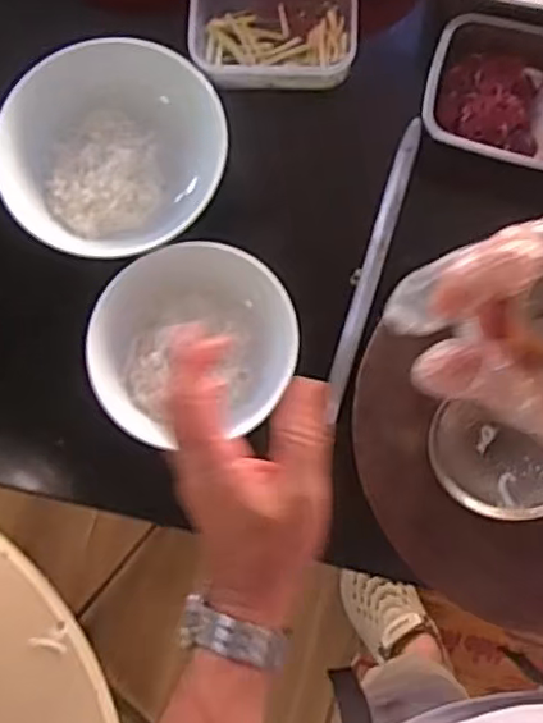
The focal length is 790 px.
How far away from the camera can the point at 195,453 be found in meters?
0.46

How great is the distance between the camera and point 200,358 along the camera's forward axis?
1.506 ft

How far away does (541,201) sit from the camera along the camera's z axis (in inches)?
29.74

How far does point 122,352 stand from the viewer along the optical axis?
0.68 metres

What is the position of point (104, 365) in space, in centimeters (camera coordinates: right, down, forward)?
(-13.3, -0.1, 66.9)

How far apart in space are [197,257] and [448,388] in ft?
1.29

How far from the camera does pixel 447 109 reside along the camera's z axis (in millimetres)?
701

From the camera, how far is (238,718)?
43.7cm

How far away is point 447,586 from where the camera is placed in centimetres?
64.3

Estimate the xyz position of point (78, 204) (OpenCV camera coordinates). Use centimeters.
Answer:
(-16.6, -14.3, 70.9)

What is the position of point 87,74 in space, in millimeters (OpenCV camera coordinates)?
(-165, -266, 723)

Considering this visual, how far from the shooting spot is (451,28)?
2.214 feet

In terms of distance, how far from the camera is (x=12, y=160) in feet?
2.27
